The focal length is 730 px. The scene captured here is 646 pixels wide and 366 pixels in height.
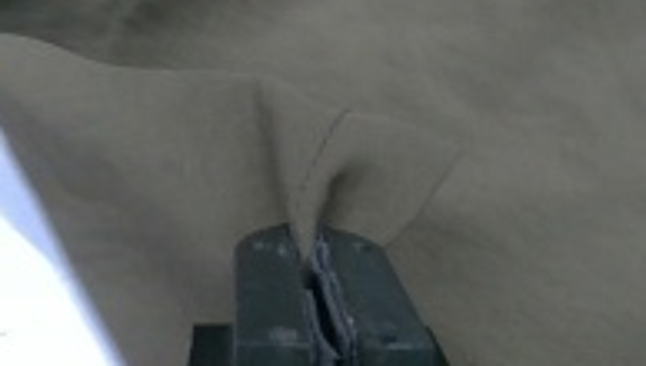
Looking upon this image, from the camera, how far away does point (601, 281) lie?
0.152m

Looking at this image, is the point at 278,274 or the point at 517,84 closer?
the point at 278,274

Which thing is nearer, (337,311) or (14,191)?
(337,311)

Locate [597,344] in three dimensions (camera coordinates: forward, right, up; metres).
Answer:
(0.144, 0.053, -0.031)

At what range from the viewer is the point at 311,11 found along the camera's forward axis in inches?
6.93

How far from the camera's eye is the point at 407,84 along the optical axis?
172 mm

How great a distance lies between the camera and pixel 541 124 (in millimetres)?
173

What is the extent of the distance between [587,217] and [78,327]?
4.27 inches

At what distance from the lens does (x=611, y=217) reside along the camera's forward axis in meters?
0.162

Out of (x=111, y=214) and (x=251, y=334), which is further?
(x=111, y=214)

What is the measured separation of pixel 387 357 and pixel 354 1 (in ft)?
0.391

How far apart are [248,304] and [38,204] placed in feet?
0.234

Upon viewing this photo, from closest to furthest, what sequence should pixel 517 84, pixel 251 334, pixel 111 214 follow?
pixel 251 334
pixel 111 214
pixel 517 84

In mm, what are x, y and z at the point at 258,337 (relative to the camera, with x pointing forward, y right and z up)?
(77, -7, -17)

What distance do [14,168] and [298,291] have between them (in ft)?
0.289

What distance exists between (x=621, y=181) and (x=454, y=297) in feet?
0.168

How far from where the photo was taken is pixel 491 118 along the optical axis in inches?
6.76

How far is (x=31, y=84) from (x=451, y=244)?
0.089 metres

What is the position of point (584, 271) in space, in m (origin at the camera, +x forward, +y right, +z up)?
(0.153, 0.053, -0.018)

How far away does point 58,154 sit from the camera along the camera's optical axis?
0.131 metres

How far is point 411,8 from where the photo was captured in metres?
0.180

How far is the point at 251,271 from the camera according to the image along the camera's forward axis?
0.305 feet

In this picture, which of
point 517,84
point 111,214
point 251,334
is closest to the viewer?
point 251,334
